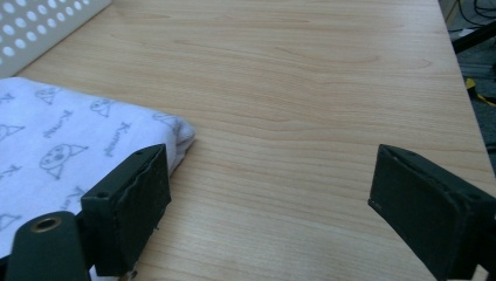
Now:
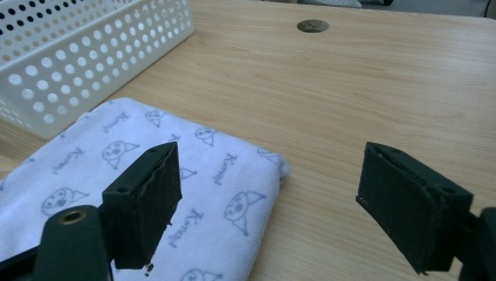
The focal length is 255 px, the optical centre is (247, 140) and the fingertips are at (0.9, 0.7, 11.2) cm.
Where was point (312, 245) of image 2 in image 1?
[216, 207]
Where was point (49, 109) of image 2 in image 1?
out of view
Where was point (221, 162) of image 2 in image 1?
[114, 132]
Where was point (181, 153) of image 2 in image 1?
[73, 129]
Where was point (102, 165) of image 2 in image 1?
out of view
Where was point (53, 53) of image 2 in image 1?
out of view
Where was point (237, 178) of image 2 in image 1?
[128, 146]
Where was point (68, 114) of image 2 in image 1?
out of view
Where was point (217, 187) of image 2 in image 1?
[107, 160]
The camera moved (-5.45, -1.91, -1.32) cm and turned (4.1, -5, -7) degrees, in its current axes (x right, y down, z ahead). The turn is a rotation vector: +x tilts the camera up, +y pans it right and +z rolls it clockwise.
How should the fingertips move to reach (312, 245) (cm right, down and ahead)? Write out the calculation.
In image 1: (216, 207)
Lens distortion: small
Without the rotation = (216, 207) rotated by (-4.1, 5, 7) degrees = (229, 223)
Parallax in x = 229 - 312 = -83 px
Pixels from centre = 229 - 247 = -18 px
Depth = (focal length * move right - pixels from centre * move ahead) / parallax = (255 * (-5.45) - (-18) * (-1.32)) / (-83) = (-1389.75 - 23.76) / (-83) = -1413.51 / (-83) = 17.0 cm
Right of the camera = (x - centre x) * depth / focal length = (312 - 247) * 17.0 / 255 = 4.3 cm
Down from the camera = (y - centre y) * depth / focal length = (245 - 140) * 17.0 / 255 = 7.0 cm
Offset = (right, down, depth) - fingertips = (4.3, 7.0, 17.0) - (0.9, 0.7, 11.2) = (3.4, 6.3, 5.8) cm
Would the fingertips close on that exact spot? no
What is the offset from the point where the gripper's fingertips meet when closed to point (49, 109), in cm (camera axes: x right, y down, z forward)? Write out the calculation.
In image 1: out of view, so can't triangulate
Estimated depth: about 25.2 cm
Right of the camera: about -19.8 cm
Down from the camera: about -3.1 cm
Offset = (right, down, depth) - fingertips = (-19.8, -3.1, 25.2) - (0.9, 0.7, 11.2) = (-20.7, -3.8, 14.0) cm
Would the fingertips close on that exact spot? no
